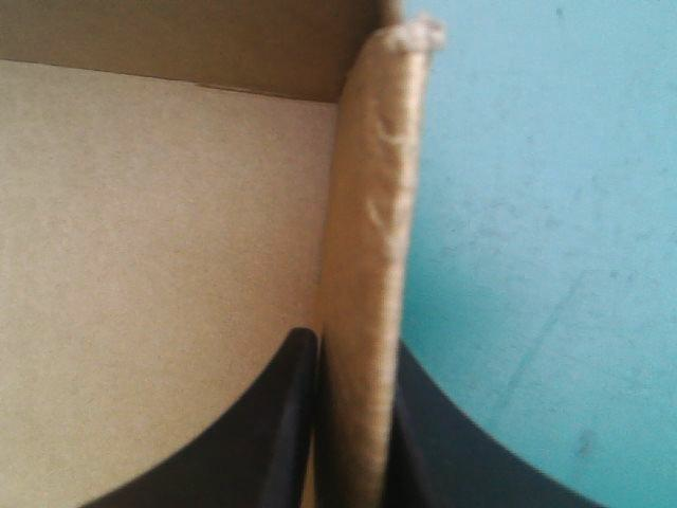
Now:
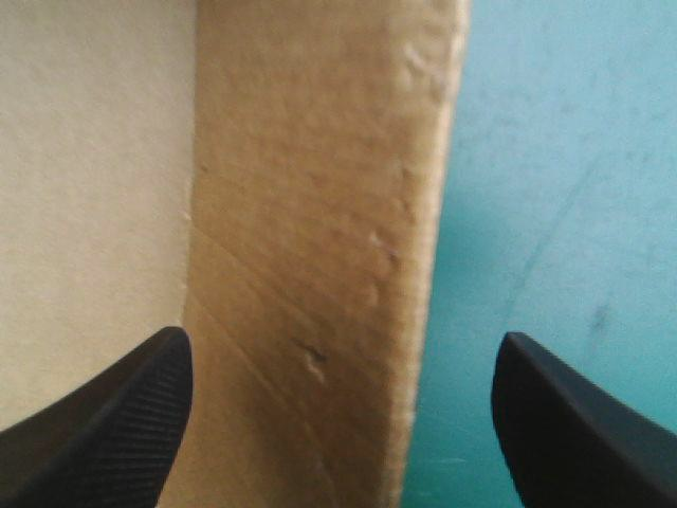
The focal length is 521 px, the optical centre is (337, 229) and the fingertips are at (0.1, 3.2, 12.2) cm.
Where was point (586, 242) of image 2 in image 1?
[570, 361]
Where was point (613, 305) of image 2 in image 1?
[597, 428]
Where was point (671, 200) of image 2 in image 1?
[655, 323]
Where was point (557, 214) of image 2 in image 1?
[542, 330]
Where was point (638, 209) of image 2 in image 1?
[622, 329]
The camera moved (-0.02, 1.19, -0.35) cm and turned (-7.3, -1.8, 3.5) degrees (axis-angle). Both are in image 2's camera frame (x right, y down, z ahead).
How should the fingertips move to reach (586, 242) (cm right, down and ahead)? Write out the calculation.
Match in image 1: (570, 361)
Lens distortion: small
Without the rotation = (570, 361) rotated by (7.3, 1.8, -3.5) degrees = (590, 279)
Disparity in y = 279 - 242 = 37 px
Pixels from centre = 279 - 229 = 50 px
Depth = (focal length * move down - pixels from centre * move ahead) / disparity = (521 * 1.19 - 50 * (-0.35)) / 37 = (619.99 - (-17.5)) / 37 = 637.49 / 37 = 17.2 cm
Right of the camera = (x - centre x) * depth / focal length = (586 - 337) * 17.2 / 521 = 8.2 cm
Down from the camera = (y - centre y) * depth / focal length = (242 - 229) * 17.2 / 521 = 0.4 cm
Offset = (right, down, depth) - fingertips = (8.2, 0.4, 17.2) - (0.1, 3.2, 12.2) = (8.1, -2.8, 5.0) cm
If I closed now, would that point be between the fingertips? no
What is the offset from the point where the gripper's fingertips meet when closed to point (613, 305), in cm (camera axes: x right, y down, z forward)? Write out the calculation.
Match in image 1: (597, 428)
Lens distortion: small
Without the rotation = (597, 428) rotated by (7.3, 1.8, -3.5) degrees = (617, 342)
Disparity in y = 342 - 305 = 37 px
Pixels from centre = 342 - 229 = 113 px
Depth = (focal length * move down - pixels from centre * move ahead) / disparity = (521 * 1.19 - 113 * (-0.35)) / 37 = (619.99 - (-39.55)) / 37 = 659.54 / 37 = 17.8 cm
Right of the camera = (x - centre x) * depth / focal length = (613 - 337) * 17.8 / 521 = 9.4 cm
Down from the camera = (y - centre y) * depth / focal length = (305 - 229) * 17.8 / 521 = 2.6 cm
Offset = (right, down, depth) - fingertips = (9.4, 2.6, 17.8) - (0.1, 3.2, 12.2) = (9.3, -0.6, 5.6) cm
If I closed now, would that point be between the fingertips? no
